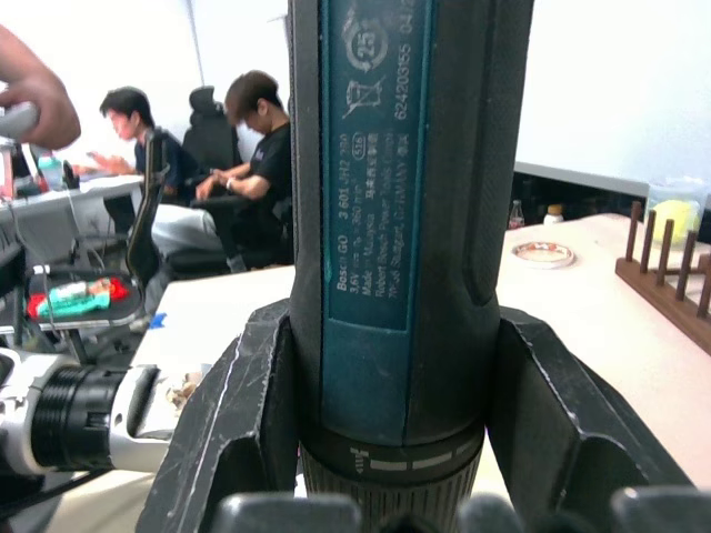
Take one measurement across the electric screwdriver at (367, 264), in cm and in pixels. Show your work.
Real size ≈ 3.2 cm
Edge pixels: (296, 264), (498, 265)
Size in pixels = sqrt((498 - 296)^2 + (265 - 264)^2) = 202 px
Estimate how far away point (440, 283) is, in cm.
6.5
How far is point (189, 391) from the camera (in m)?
0.241
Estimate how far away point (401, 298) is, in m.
0.065
